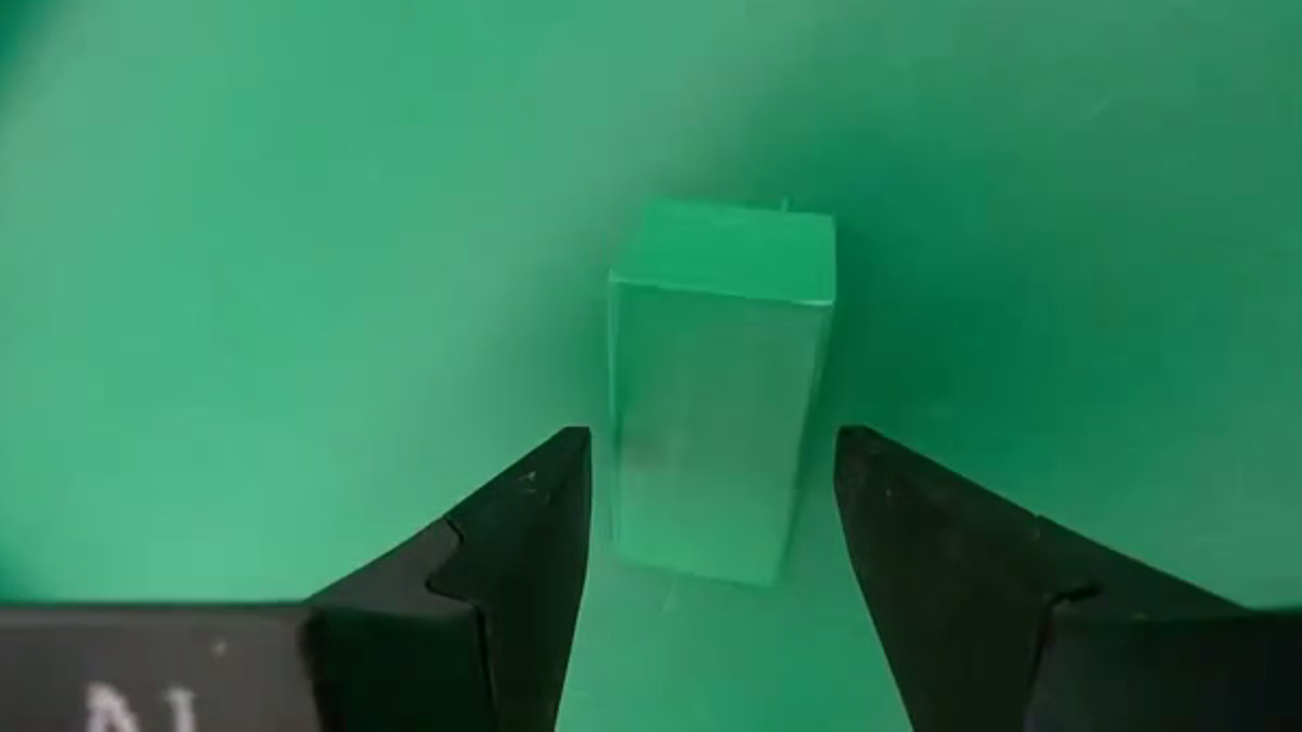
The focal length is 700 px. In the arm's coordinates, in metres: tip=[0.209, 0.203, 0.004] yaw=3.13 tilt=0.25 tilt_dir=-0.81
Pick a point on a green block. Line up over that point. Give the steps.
Green block: pixel (718, 386)
Spot straight below the gripper: (712, 471)
Error right in the picture ≈ 0.001 m
Error up in the picture ≈ 0.015 m
Picture right, in the arm's axes = (cos(yaw), sin(yaw)) = (cos(3.13), sin(3.13)) = (-1.000, 0.012)
Picture up, in the arm's axes = (-sin(yaw), cos(yaw)) = (-0.012, -1.000)
Move = error right × picture right + error up × picture up = 0.001 × (-1.000, 0.012) + 0.015 × (-0.012, -1.000) = (-0.001, -0.015) m
New position = tip + move = (0.209, 0.203) + (-0.001, -0.015) = (0.208, 0.188) m
Distance to move = √((-0.001)² + (-0.015)²) = 0.015 m
Already lined up (within 0.02 m)? 0.015 < 0.02, so yes
